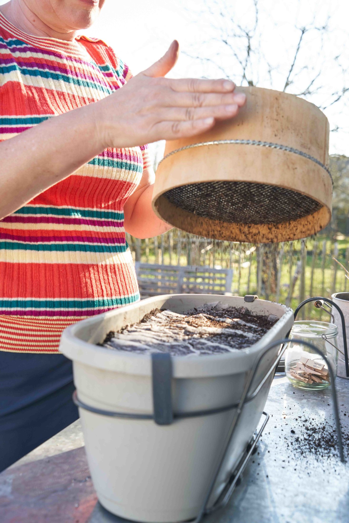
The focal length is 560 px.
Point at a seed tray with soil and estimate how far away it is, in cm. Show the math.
Location: (193, 330)
Edge pixels: (103, 341), (276, 321)
Size in pixels = √((276 − 103)² + (341 − 321)²) = 174 px
True size ≈ 22.3 cm
Distance from the camera = focal length × true size / size in pixels = 560 × 22.3 / 174 = 71.8 cm
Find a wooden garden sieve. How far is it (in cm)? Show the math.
Location: (250, 173)
Edge pixels: (154, 209), (327, 146)
Size in pixels = √((327 − 154)² + (209 − 146)²) = 184 px
True size ≈ 21.4 cm
Distance from the camera = focal length × true size / size in pixels = 560 × 21.4 / 184 = 65.1 cm
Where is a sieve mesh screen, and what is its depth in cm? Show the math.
Location: (242, 202)
Edge pixels: (164, 195), (320, 208)
Size in pixels = √((320 − 164)² + (208 − 195)²) = 157 px
True size ≈ 21.2 cm
Distance from the camera = focal length × true size / size in pixels = 560 × 21.2 / 157 = 75.6 cm
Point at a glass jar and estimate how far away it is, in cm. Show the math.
Location: (307, 358)
Edge pixels: (305, 388), (317, 322)
Size in pixels = √((317 − 305)² + (388 − 322)²) = 67 px
True size ≈ 11.2 cm
Distance from the camera = focal length × true size / size in pixels = 560 × 11.2 / 67 = 93.6 cm
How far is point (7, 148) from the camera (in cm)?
69.3
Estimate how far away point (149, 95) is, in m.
0.621
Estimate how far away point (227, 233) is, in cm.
87.1
